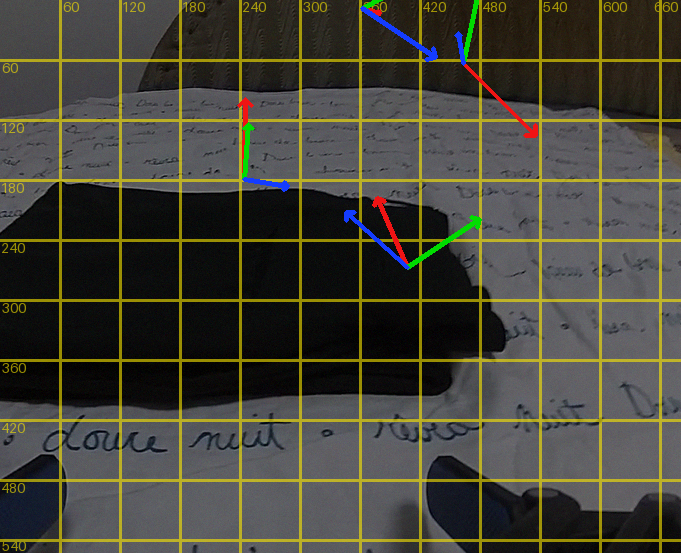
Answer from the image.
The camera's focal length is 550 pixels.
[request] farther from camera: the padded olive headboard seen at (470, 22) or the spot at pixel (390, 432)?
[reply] padded olive headboard seen at (470, 22)
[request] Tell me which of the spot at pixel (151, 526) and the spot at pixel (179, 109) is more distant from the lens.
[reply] spot at pixel (179, 109)
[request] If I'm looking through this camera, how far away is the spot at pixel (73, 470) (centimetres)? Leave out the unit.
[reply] 16.3
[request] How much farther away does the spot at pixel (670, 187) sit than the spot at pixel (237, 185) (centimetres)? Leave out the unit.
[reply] 11.9
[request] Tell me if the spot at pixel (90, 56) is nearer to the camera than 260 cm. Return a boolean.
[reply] True
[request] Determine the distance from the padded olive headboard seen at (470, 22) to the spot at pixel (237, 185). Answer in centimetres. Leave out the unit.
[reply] 96.9
